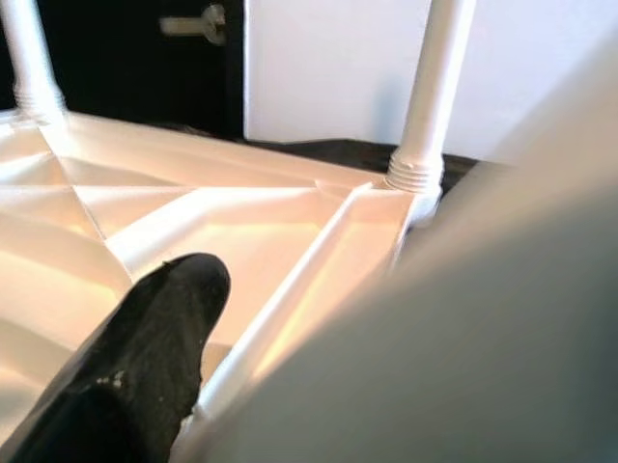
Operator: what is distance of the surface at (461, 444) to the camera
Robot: 11 centimetres
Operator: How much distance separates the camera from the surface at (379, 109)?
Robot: 52 centimetres
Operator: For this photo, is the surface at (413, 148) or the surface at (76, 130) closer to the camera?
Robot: the surface at (413, 148)
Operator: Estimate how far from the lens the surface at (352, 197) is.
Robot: 25 centimetres
